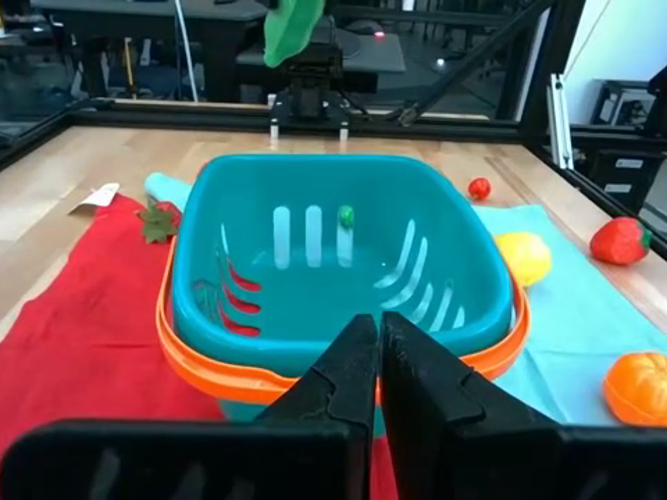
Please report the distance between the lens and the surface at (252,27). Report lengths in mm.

945

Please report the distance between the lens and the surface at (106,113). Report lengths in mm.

687

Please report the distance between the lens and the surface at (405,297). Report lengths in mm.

336

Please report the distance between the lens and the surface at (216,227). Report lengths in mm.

301

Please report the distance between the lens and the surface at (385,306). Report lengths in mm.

336

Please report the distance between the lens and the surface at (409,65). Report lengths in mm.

991

